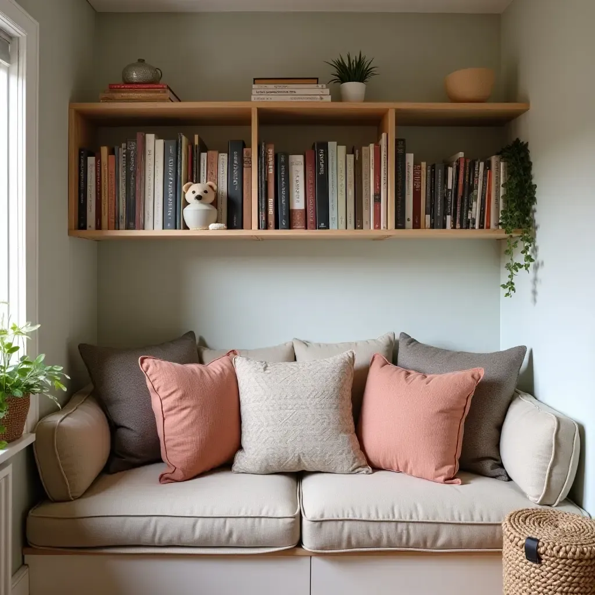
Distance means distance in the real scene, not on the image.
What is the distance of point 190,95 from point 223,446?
1.60 meters

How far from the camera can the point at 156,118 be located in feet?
8.68

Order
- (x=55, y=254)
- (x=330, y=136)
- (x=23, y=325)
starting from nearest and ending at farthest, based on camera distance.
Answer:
(x=23, y=325), (x=55, y=254), (x=330, y=136)

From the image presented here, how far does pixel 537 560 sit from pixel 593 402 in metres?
0.58

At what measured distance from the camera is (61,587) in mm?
2037

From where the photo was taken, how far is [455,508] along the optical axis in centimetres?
203

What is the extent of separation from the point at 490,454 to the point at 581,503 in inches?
13.5

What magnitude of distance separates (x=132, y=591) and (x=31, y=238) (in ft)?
4.13

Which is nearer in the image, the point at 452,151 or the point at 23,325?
the point at 23,325

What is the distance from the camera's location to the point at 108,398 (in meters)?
2.38

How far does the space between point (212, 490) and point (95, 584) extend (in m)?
0.49

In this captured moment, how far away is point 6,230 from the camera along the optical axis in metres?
2.05

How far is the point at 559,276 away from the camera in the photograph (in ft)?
7.38

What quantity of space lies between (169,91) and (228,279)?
0.86 m

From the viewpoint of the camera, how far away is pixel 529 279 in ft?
8.27

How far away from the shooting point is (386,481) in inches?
85.7

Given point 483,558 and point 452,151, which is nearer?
point 483,558

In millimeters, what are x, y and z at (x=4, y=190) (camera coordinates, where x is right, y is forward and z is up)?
(-997, 2041, 365)

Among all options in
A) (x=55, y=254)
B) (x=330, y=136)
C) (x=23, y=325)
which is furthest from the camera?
(x=330, y=136)

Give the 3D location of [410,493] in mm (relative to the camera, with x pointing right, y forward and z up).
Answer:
(395, 2092, -683)

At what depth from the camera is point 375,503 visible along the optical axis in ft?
6.68

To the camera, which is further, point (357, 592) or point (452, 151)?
point (452, 151)

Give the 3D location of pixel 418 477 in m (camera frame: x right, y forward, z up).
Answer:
(0.45, 2.22, -0.67)
